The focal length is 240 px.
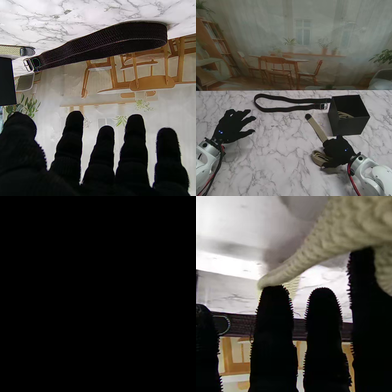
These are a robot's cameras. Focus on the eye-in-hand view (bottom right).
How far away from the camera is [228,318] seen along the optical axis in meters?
0.36

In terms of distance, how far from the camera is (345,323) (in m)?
0.45

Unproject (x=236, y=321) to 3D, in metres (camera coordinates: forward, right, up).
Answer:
(0.365, -0.083, -0.041)

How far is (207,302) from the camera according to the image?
0.943ft

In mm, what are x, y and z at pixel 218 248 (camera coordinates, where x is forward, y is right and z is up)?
(136, -40, 24)

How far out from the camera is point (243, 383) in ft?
2.24

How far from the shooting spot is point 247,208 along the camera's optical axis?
96 mm

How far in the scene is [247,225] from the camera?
0.357 feet

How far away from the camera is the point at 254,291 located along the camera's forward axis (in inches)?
9.07

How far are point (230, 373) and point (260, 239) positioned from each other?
61.5 cm

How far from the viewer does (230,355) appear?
68.3 cm

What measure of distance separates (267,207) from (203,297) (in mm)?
188

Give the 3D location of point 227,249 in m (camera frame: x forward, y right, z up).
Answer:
(0.136, -0.036, 0.024)

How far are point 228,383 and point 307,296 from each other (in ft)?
1.66

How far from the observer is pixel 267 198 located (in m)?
0.09
